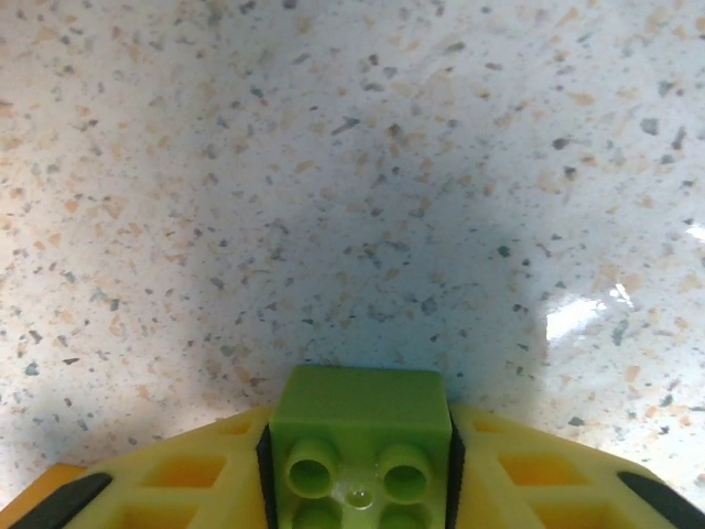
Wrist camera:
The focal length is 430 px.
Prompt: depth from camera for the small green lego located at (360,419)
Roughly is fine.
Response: From where the picture was taken, the small green lego located at (360,419) is about 3 inches away.

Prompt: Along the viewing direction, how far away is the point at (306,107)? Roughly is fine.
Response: From where the picture was taken, the point at (306,107) is about 3 inches away.

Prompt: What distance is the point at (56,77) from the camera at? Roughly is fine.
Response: From the lens, the point at (56,77) is about 3 inches away.

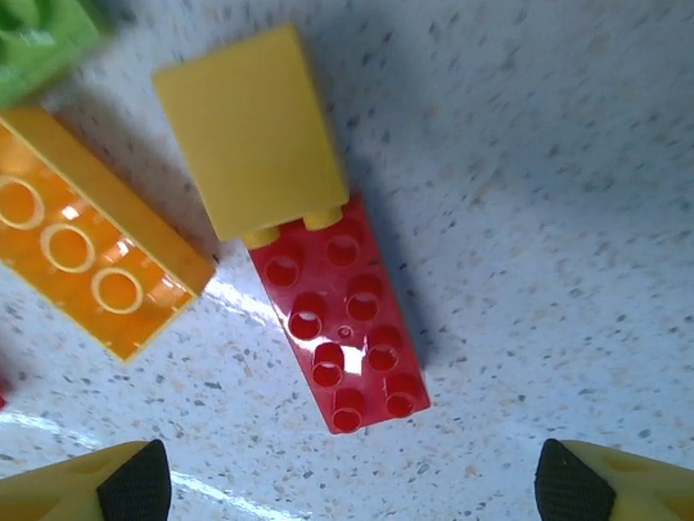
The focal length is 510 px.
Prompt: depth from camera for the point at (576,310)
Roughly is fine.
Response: From where the picture was taken, the point at (576,310) is about 6 inches away.

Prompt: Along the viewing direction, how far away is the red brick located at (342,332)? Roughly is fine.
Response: From where the picture was taken, the red brick located at (342,332) is about 5 inches away.

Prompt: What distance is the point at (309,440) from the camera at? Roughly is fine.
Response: From the lens, the point at (309,440) is about 7 inches away.

